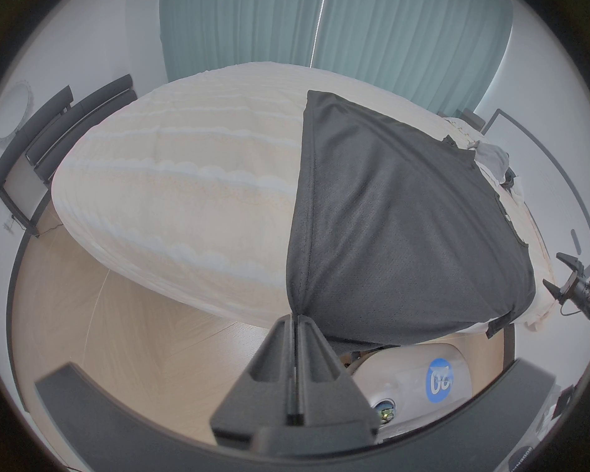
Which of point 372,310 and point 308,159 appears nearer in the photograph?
point 372,310

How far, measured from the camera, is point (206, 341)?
0.397 metres

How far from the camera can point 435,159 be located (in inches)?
8.96

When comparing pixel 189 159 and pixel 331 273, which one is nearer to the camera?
pixel 331 273

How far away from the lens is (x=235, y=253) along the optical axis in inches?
4.26

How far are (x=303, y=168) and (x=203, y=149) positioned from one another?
0.109 metres

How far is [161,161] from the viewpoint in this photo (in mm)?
129

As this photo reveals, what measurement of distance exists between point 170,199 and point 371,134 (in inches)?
10.50

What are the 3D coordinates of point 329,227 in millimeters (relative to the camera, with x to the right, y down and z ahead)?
(26, -6, 119)

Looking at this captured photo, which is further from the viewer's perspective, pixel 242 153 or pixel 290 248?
pixel 242 153

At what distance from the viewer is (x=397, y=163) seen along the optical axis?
0.176 meters

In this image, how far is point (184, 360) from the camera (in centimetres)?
35.5

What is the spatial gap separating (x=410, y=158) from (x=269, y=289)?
25.9cm

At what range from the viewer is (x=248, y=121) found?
187mm

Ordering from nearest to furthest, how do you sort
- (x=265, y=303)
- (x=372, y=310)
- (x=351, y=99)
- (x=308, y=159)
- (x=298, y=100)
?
(x=372, y=310) → (x=265, y=303) → (x=308, y=159) → (x=298, y=100) → (x=351, y=99)

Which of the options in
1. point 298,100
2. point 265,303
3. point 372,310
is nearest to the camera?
point 372,310

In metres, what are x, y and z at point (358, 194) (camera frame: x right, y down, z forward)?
(0.056, -0.037, 0.136)

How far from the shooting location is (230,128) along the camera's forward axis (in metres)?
0.172

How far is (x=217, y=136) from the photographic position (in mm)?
160

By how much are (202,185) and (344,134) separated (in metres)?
0.182

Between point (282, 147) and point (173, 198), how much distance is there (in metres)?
0.121

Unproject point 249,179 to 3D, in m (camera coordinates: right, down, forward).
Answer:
(-0.039, -0.048, 0.131)

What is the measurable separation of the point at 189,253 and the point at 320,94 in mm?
358
